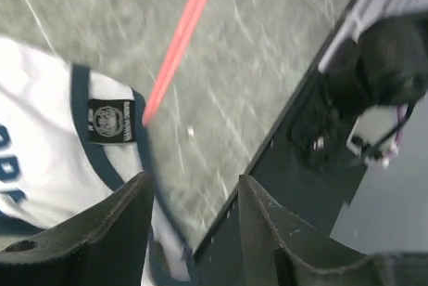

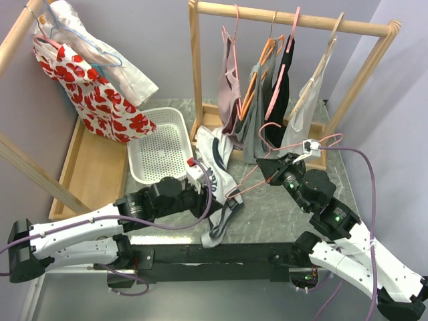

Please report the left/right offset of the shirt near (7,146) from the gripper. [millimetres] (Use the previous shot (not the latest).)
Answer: Left 150 mm.
